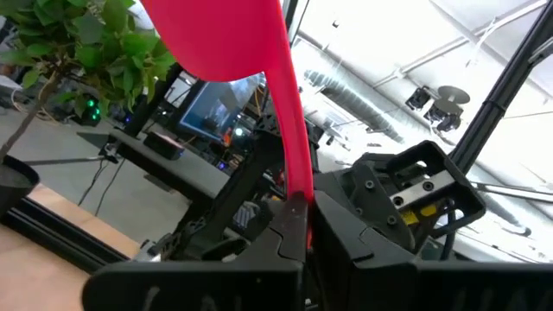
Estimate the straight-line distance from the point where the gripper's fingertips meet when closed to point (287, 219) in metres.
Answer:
0.032

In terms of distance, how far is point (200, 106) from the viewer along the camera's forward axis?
95.5 centimetres

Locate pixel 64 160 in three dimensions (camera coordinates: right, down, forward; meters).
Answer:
(-2.192, 0.022, 2.833)

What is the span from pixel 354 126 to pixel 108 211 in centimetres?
391.6

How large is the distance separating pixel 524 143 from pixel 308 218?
481.9 centimetres

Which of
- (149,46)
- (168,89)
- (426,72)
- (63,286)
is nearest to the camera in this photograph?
(149,46)

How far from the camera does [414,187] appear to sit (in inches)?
6.72

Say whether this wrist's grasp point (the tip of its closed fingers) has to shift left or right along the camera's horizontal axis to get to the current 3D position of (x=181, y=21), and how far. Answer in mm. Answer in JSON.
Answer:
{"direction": "left", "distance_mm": 42}

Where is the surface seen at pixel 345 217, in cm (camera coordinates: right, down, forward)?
(1.9, 1.7, 8.0)

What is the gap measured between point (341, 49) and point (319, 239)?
4695 mm

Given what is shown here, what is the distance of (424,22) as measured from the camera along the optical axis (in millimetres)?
3079

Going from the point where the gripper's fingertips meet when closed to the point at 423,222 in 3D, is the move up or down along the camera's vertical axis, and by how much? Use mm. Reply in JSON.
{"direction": "down", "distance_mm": 20}

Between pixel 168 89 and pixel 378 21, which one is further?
pixel 378 21

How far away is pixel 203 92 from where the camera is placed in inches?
35.79

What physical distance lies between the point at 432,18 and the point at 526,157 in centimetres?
248.5

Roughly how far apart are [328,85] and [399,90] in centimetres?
110.9

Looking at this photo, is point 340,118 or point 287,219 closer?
point 287,219

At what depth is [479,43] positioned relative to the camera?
2797 millimetres

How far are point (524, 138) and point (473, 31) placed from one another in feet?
5.680

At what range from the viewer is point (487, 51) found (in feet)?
9.755

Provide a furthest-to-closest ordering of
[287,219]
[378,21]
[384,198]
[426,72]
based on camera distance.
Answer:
[426,72] > [378,21] > [384,198] > [287,219]

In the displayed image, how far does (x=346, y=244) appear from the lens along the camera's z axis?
0.212 ft

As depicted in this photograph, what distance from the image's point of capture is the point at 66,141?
3.343 m

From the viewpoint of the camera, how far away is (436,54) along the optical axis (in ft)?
10.925

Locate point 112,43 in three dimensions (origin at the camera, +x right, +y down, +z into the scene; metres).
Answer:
(-0.218, -0.151, 0.365)

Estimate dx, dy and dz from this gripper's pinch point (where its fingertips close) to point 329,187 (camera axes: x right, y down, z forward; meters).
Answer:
(0.019, -0.002, 0.053)

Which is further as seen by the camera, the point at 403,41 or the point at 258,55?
the point at 403,41
